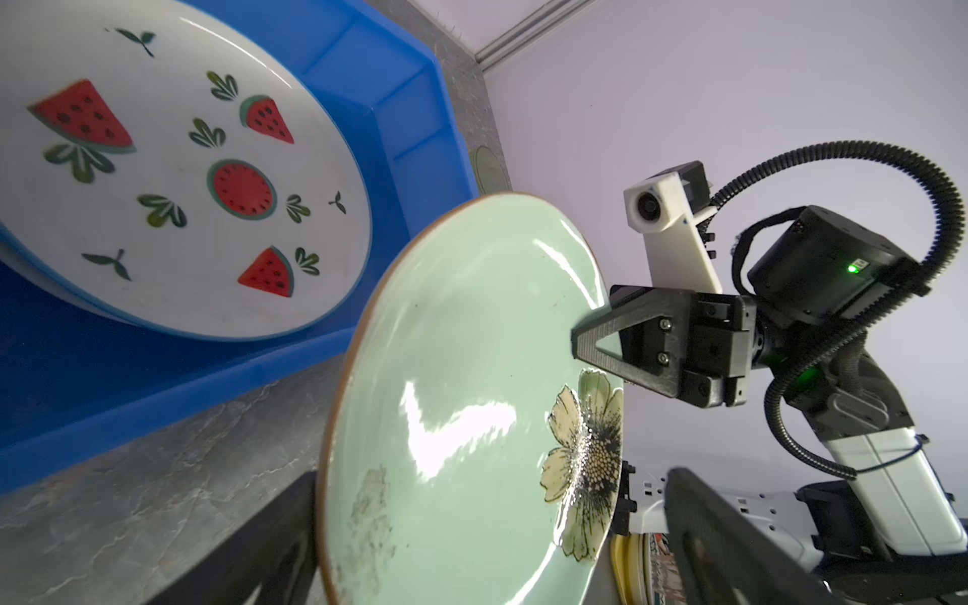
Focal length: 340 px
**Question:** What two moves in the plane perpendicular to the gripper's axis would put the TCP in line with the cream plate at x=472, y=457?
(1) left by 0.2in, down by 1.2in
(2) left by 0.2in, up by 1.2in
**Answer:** 1

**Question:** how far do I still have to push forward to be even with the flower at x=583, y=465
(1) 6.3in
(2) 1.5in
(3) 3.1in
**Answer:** 3

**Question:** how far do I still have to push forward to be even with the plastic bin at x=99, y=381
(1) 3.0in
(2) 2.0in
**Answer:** 1

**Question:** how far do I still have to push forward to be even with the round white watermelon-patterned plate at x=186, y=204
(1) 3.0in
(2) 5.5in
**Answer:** 2

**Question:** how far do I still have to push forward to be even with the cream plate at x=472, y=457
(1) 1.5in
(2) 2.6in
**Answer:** 1

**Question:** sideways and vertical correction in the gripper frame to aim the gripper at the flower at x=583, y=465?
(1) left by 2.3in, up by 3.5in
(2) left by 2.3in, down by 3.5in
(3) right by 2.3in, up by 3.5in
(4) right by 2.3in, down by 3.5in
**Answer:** 4

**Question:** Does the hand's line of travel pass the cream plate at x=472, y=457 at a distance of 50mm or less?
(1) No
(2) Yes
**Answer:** 2

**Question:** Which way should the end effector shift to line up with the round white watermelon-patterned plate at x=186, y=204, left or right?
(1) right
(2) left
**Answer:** 2

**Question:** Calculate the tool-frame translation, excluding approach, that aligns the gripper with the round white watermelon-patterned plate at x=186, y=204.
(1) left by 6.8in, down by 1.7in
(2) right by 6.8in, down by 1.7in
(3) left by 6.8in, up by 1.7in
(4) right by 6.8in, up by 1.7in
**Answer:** 3

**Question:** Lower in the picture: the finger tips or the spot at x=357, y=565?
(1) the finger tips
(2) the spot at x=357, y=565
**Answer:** 2

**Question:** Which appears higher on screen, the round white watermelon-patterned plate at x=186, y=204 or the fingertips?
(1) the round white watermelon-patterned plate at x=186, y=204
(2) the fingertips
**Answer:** 1

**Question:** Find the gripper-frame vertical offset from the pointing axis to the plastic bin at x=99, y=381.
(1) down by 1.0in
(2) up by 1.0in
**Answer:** 1

